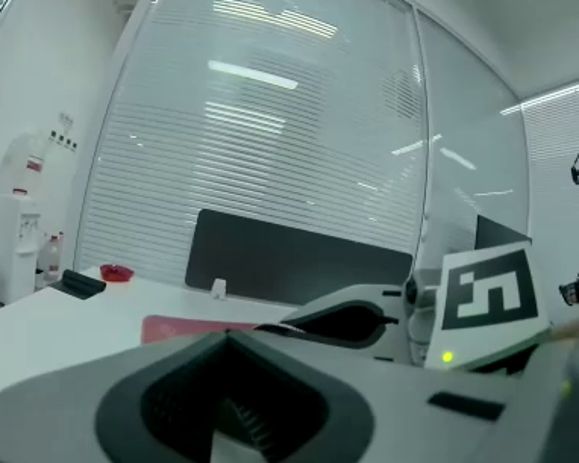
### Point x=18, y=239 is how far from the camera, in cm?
90.2 centimetres

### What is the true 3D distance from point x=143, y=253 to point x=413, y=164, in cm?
109.2 centimetres

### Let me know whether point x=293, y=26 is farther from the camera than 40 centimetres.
yes

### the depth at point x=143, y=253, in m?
0.604 metres

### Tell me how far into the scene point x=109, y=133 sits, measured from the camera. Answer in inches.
21.3 inches

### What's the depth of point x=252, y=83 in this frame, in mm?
699 millimetres

